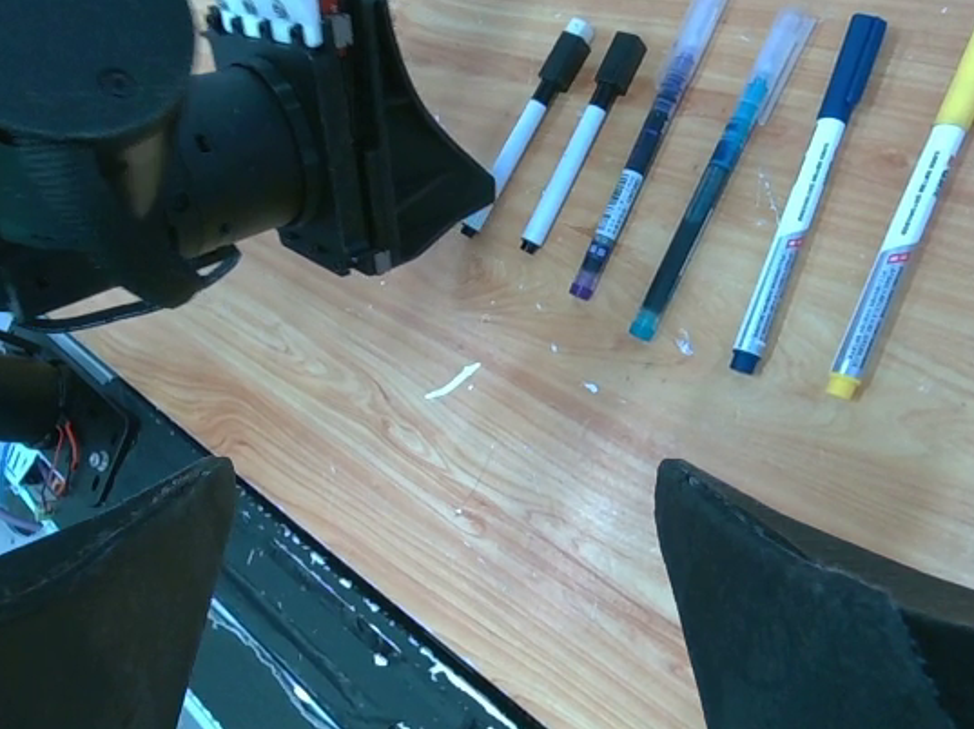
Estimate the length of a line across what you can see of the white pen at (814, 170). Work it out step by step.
Real size ≈ 13.8 cm
Opposite edges: (740, 372), (872, 17)
Size in pixels = sqrt((872 - 740)^2 + (372 - 17)^2) = 379 px
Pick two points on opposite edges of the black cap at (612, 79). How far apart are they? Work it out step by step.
Real size ≈ 3.3 cm
Opposite edges: (599, 106), (634, 35)
Size in pixels = sqrt((634 - 599)^2 + (106 - 35)^2) = 79 px
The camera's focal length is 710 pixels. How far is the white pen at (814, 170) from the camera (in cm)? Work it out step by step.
Depth = focal length * real size / size in pixels = 710 * 13.8 / 379 = 25.9 cm
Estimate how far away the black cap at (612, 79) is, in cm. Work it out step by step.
Depth = focal length * real size / size in pixels = 710 * 3.3 / 79 = 29.7 cm
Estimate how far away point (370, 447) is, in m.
0.368
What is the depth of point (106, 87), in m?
0.142
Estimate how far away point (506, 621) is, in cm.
31.3
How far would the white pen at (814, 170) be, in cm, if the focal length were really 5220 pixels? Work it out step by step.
Depth = focal length * real size / size in pixels = 5220 * 13.8 / 379 = 190.1 cm
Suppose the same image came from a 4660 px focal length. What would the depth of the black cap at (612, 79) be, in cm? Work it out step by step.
Depth = focal length * real size / size in pixels = 4660 * 3.3 / 79 = 194.7 cm
